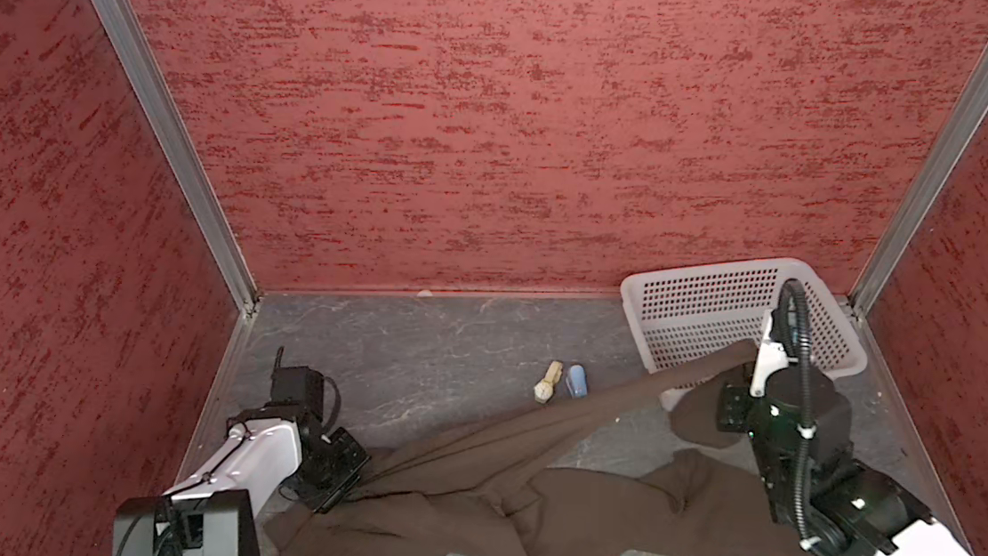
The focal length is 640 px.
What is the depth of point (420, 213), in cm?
112.5
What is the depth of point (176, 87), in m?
0.953
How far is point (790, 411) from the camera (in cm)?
54.4
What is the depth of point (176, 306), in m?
1.035
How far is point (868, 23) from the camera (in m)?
0.875
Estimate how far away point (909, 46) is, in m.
0.906
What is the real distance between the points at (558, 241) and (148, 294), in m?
0.666
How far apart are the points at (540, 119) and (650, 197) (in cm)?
23.7
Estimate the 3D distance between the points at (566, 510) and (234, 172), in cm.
76.6
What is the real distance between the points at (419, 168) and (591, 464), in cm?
55.5
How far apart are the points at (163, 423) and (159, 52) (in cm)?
54.7
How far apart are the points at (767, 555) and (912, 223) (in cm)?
64.1
